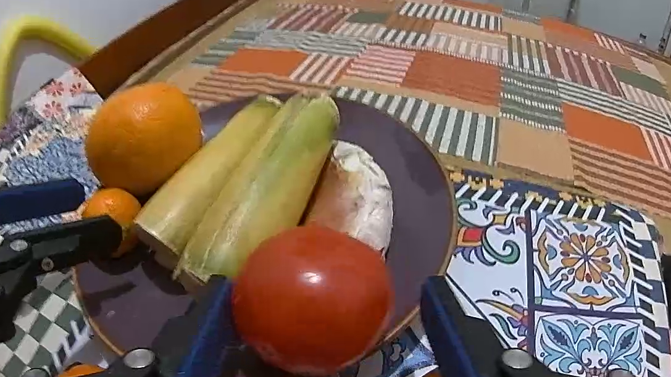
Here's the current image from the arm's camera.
Considering the location of the dark purple plate at x=128, y=295, what displacement along the camera's left/right, up/down and forward/back would the orange at x=145, y=131 need to reach it?
A. left: 6 millimetres, down: 77 millimetres and back: 11 millimetres B. left: 6 millimetres, up: 77 millimetres and back: 11 millimetres
Answer: A. left: 6 millimetres, down: 77 millimetres and back: 11 millimetres
Would the gripper, opening to 88 millimetres, be wide enough for the red tomato at x=313, y=293?
A. Yes B. No
Answer: A. Yes
Considering only the image's vertical axis, to reach the orange at x=145, y=131, which way does the red tomato at x=313, y=293 need to move?
A. down B. up
Answer: B. up
Direction check: does moving the dark purple plate at x=128, y=295 to the red tomato at x=313, y=293 mean going left or right in the image?
A. right B. left
Answer: A. right
The red tomato at x=313, y=293 is the goal; which way does the dark purple plate at x=128, y=295 move relative to the camera: farther or closer?
A. closer B. farther
Answer: A. closer
